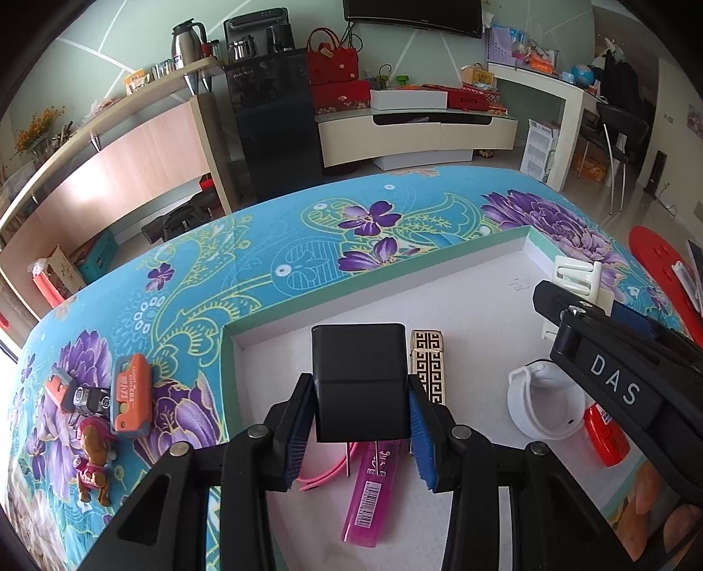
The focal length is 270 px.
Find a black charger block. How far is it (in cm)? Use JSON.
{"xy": [357, 383], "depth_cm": 10.3}
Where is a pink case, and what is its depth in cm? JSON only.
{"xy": [374, 492], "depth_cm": 11.6}
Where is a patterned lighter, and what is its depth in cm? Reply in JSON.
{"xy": [428, 374], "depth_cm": 15.3}
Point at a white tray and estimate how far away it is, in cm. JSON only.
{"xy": [474, 308], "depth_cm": 19.8}
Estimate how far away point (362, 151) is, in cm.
112.3
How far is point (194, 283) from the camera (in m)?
0.236
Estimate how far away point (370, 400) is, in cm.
10.0
